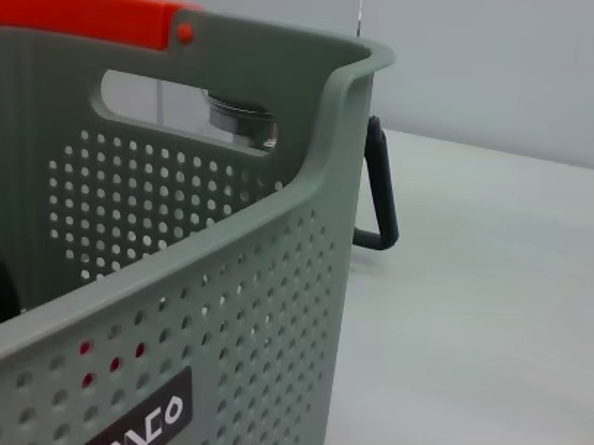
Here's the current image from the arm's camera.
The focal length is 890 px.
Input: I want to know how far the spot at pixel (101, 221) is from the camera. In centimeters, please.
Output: 48.7 cm.
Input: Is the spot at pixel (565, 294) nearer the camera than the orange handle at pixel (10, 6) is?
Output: No.
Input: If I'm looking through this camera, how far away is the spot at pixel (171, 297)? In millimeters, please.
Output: 256 mm.
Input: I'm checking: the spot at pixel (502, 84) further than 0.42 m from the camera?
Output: Yes.
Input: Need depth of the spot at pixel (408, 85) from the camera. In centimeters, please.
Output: 95.9 cm.
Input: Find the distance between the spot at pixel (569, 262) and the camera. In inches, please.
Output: 25.8 in.
